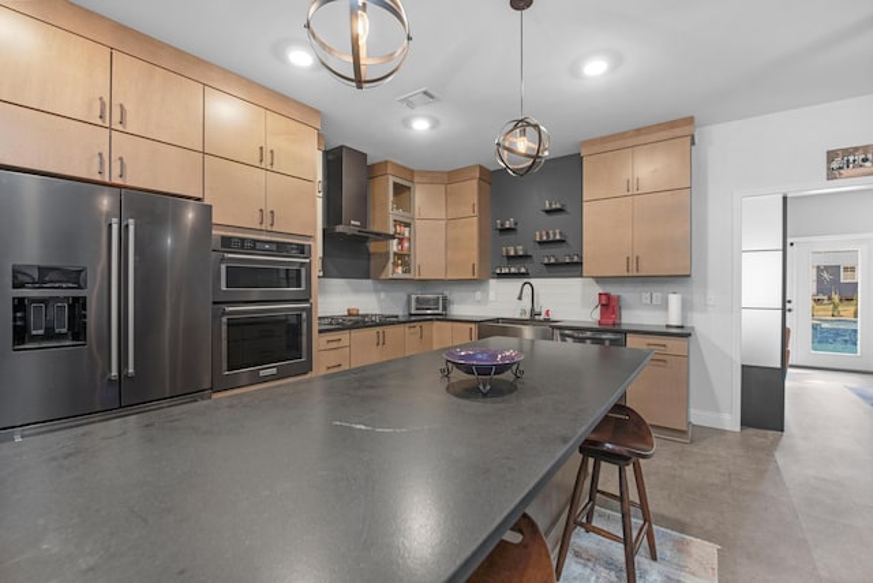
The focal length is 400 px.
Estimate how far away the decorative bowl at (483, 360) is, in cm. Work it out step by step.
Endpoints: (444, 361), (521, 362)
Actual span ≈ 26.0 cm
Span in pixels = √((521 - 444)² + (362 - 361)²) = 77 px
Depth = focal length × actual span / span in pixels = 400 × 26.0 / 77 = 135.1 cm
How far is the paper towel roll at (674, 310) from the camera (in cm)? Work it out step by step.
Endpoints: (674, 292), (674, 327)
Actual span ≈ 31.1 cm
Span in pixels = 327 - 292 = 35 px
Depth = focal length × actual span / span in pixels = 400 × 31.1 / 35 = 355.4 cm
